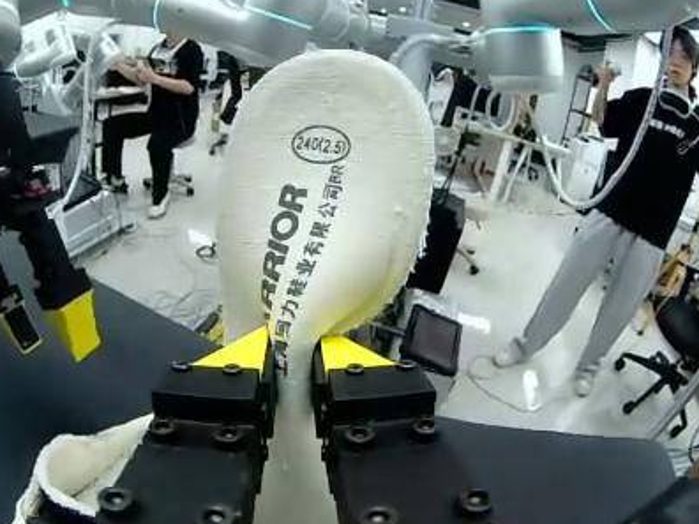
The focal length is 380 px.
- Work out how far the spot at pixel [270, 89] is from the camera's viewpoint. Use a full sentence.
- In camera coordinates, the spot at pixel [270, 89] has a depth of 105 millimetres.
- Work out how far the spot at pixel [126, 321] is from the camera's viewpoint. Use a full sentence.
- In camera coordinates, the spot at pixel [126, 321] has a depth of 420 millimetres.
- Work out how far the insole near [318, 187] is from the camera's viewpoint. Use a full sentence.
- In camera coordinates, the insole near [318, 187] has a depth of 105 millimetres.
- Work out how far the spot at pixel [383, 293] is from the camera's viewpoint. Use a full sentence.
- In camera coordinates, the spot at pixel [383, 293] has a depth of 111 millimetres.
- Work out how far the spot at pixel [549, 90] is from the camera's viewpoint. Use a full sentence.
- In camera coordinates, the spot at pixel [549, 90] has a depth of 443 millimetres.
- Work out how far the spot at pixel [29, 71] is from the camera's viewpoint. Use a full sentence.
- In camera coordinates, the spot at pixel [29, 71] has a depth of 843 millimetres.
